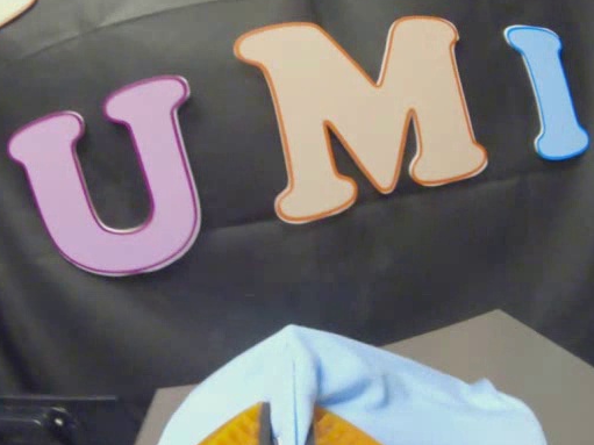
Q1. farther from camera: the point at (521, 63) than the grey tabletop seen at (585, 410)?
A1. Yes.

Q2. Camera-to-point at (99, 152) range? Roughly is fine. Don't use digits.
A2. Four hundred sixty-five millimetres.

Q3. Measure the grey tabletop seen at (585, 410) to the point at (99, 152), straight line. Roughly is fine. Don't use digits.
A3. Six hundred five millimetres.

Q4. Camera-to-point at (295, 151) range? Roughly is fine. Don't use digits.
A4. Four hundred eighty-five millimetres.

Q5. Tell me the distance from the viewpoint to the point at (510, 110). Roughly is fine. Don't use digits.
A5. Four hundred ninety-nine millimetres.

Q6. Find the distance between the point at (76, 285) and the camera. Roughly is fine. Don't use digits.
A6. Four hundred ninety-four millimetres.

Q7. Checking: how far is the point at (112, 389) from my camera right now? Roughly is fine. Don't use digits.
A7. Five hundred twenty-seven millimetres.

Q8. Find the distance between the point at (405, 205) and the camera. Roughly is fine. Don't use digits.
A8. Five hundred twelve millimetres.

